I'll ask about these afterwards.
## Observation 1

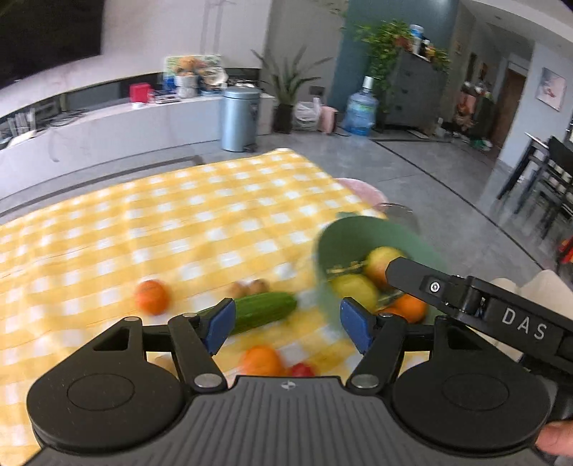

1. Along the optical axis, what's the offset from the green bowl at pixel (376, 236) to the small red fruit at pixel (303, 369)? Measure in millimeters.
-131 millimetres
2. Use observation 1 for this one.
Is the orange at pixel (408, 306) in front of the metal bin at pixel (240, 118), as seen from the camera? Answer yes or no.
yes
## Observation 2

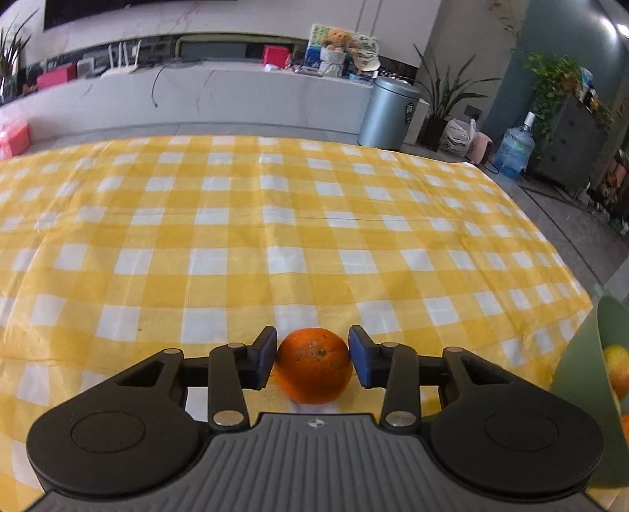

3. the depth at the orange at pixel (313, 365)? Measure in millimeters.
134 millimetres
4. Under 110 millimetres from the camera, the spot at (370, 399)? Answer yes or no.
no
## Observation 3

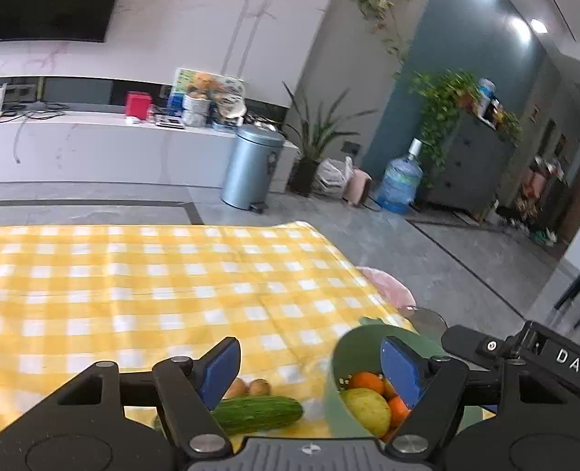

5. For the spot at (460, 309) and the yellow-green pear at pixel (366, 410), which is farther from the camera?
the spot at (460, 309)
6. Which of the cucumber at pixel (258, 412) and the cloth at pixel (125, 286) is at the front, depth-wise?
the cucumber
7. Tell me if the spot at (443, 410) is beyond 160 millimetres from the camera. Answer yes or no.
no
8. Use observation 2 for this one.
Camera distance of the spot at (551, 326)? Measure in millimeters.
245 millimetres
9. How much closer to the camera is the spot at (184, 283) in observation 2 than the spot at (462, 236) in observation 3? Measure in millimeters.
2405 millimetres
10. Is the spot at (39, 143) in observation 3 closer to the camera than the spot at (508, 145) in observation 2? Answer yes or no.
yes
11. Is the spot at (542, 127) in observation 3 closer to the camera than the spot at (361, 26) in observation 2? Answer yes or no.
no
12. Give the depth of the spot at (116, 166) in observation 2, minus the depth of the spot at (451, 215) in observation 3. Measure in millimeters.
-2799 millimetres
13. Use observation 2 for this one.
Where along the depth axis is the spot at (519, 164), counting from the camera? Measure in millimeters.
1787 millimetres
